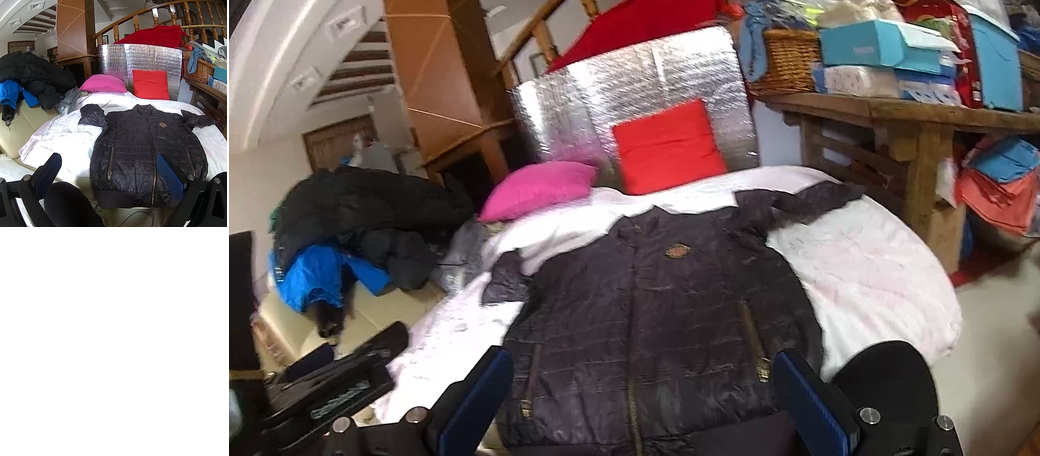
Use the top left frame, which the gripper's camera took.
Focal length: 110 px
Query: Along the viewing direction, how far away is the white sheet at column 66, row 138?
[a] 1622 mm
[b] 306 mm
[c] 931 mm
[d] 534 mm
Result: [d] 534 mm
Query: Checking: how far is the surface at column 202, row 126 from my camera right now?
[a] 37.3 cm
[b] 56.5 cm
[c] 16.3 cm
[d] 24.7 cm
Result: [b] 56.5 cm
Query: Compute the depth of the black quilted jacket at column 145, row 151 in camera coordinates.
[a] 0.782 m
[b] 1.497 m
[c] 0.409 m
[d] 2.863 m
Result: [c] 0.409 m
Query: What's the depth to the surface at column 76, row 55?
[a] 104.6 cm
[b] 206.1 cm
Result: [a] 104.6 cm
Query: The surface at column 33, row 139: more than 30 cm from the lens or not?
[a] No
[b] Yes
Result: [b] Yes
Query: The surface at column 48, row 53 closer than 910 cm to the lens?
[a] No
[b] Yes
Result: [b] Yes
